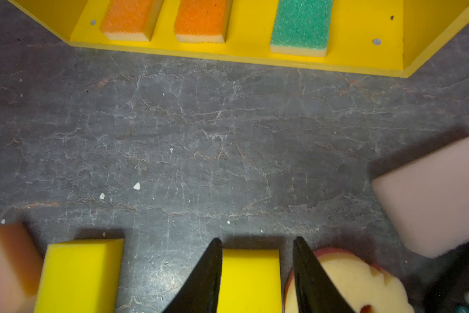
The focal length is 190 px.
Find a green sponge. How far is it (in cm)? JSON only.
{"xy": [302, 22], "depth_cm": 22.4}
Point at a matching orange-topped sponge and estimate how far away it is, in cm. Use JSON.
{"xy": [204, 11], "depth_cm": 24.8}
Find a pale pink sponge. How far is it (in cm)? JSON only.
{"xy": [450, 197], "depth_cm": 16.7}
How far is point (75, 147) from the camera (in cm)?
26.0
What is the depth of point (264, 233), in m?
0.20
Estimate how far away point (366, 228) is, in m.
0.19
